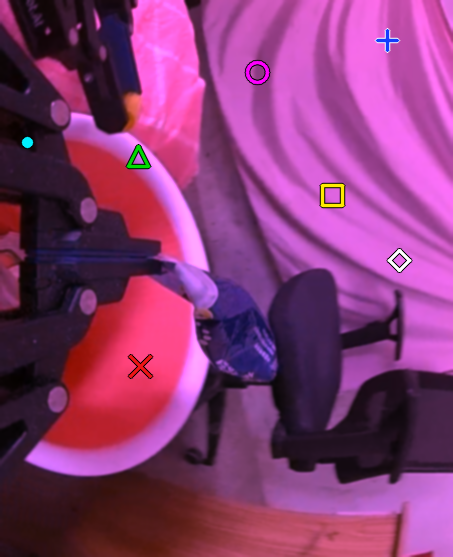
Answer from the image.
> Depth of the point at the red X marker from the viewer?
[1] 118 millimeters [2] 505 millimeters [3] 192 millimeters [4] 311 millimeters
[4] 311 millimeters
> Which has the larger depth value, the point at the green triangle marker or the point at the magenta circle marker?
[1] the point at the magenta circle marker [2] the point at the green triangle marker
[1] the point at the magenta circle marker
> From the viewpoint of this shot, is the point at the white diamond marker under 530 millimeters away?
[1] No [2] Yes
[1] No
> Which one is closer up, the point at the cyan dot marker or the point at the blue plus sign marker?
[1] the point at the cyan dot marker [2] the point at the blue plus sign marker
[1] the point at the cyan dot marker
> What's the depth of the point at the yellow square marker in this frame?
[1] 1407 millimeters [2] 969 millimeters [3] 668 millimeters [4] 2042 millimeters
[2] 969 millimeters
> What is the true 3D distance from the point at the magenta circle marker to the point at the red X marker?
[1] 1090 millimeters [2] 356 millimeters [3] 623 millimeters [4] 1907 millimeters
[1] 1090 millimeters
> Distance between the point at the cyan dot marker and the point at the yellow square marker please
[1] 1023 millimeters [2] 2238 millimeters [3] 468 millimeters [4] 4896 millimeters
[1] 1023 millimeters
